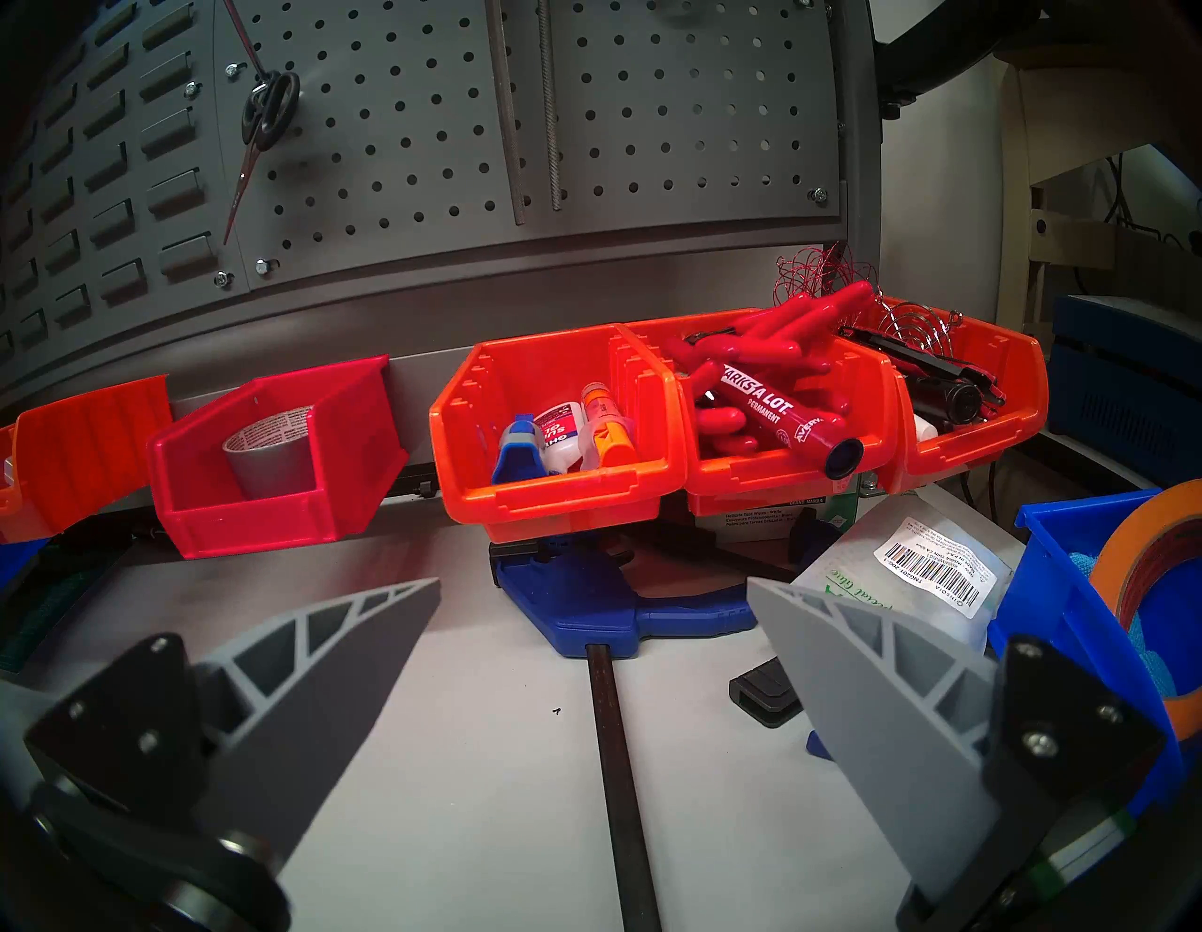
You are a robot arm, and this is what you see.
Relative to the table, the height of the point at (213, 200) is 30cm.
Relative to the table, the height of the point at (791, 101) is 31cm.
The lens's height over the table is 21cm.
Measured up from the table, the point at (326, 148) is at 31cm.
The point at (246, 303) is 22cm above the table.
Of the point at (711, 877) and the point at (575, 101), the point at (711, 877) is lower.
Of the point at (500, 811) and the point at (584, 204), the point at (584, 204) is higher.
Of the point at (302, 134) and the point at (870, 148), the point at (302, 134) is higher.
